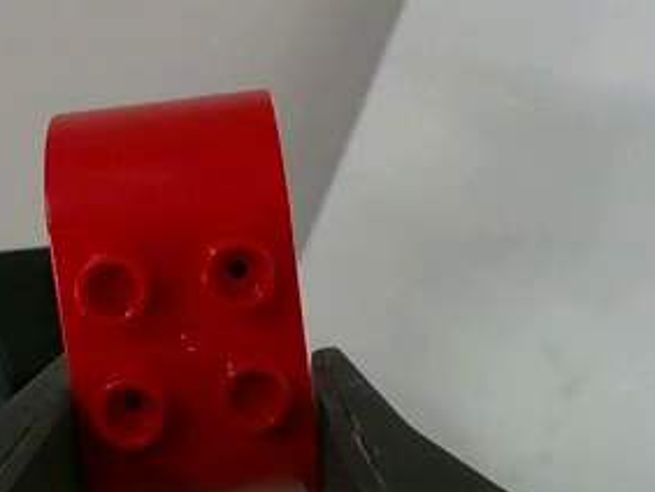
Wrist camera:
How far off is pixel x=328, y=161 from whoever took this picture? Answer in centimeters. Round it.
74 cm
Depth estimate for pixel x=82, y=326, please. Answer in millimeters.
116 mm
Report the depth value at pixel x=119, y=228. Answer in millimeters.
114 mm
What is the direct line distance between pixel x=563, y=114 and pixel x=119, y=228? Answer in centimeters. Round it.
40 cm
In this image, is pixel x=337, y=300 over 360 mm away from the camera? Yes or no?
yes
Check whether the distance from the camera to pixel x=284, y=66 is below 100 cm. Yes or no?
yes
